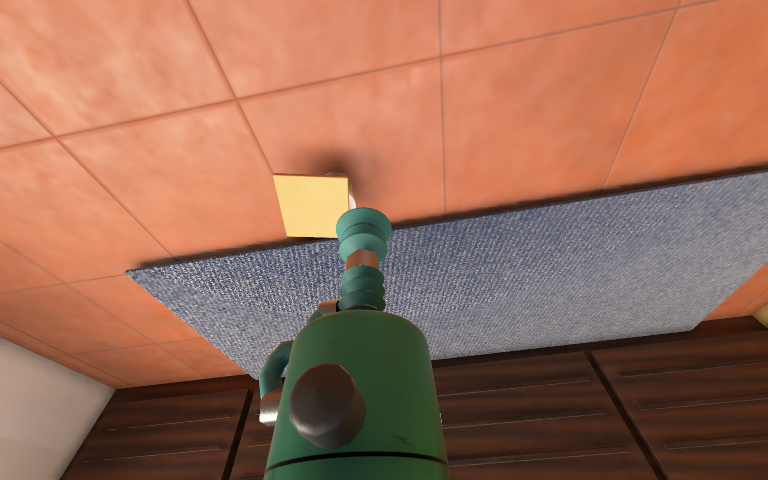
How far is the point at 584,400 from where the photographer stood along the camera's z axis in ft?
2.547

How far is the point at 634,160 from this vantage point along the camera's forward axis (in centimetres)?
49.8

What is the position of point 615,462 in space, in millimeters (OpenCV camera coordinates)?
(562, 540, 675)

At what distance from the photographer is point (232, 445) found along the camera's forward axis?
850 millimetres

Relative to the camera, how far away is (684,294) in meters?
0.739

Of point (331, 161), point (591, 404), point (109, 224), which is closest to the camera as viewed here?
point (331, 161)

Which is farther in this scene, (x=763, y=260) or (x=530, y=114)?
(x=763, y=260)

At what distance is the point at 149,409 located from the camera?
38.26 inches

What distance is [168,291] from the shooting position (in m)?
0.650

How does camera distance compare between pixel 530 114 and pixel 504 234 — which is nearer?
pixel 530 114

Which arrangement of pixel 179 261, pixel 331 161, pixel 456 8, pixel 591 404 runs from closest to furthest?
pixel 456 8 → pixel 331 161 → pixel 179 261 → pixel 591 404

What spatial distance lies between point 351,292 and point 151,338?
3.460ft

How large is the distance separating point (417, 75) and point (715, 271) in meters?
0.868

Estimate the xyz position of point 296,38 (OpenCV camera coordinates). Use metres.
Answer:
(-0.114, -0.262, 0.361)

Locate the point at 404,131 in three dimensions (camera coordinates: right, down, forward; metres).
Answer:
(0.033, -0.175, 0.448)

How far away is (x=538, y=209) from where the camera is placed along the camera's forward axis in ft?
1.735

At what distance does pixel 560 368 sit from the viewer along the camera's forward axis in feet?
2.772

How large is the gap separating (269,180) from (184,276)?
326 millimetres

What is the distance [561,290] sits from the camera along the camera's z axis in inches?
27.79

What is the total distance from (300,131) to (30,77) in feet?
1.174

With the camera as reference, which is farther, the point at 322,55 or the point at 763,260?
the point at 763,260

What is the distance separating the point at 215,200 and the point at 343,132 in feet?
0.918

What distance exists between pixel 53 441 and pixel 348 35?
1.438 meters
